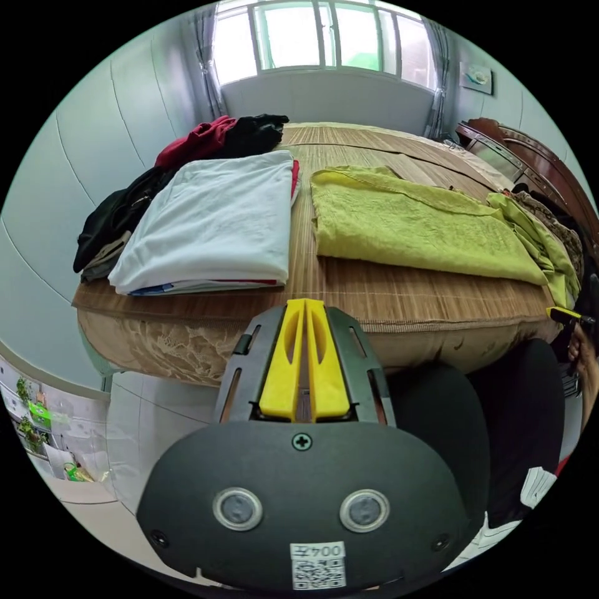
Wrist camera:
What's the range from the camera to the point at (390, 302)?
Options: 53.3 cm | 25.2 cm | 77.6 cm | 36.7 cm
25.2 cm
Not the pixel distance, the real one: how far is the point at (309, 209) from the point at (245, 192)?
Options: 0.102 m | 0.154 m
0.154 m
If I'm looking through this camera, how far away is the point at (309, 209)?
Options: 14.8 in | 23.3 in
14.8 in
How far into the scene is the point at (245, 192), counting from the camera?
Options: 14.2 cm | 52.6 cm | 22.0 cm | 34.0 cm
34.0 cm
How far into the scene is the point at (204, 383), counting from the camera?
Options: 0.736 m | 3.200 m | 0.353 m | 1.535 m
0.353 m
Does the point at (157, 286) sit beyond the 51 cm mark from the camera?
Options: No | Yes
No
